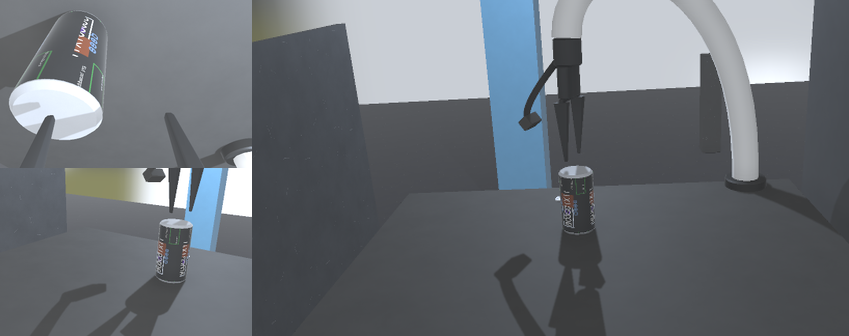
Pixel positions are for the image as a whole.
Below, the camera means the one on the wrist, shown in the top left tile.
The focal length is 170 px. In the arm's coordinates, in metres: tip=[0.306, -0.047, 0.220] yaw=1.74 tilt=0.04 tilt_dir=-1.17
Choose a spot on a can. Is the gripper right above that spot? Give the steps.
Can: at (65, 79)
Going straight down, the gripper lands at: (112, 19)
Gap right in the picture: about -0.028 m
Gap up in the picture: about 0.011 m (measured in the arm's xy plane; from this camera angle, the point appears below the landing spot)
Picture right, in the arm's axes = (cos(yaw), sin(yaw)) = (cos(1.74), sin(1.74)) = (-0.168, 0.986)
Picture up, in the arm's axes = (-sin(yaw), cos(yaw)) = (-0.986, -0.168)
Move = gap right * picture right + gap up * picture up = -0.028 * (-0.168, 0.986) + 0.011 * (-0.986, -0.168) = (-0.006, -0.029) m
Goal = tip + move = (0.306, -0.047) + (-0.006, -0.029) = (0.300, -0.076) m
Length of the move = sqrt((-0.006)^2 + (-0.029)^2) = 0.030 m
Lined up (within 0.02 m)? 0.030 >= 0.02, so no
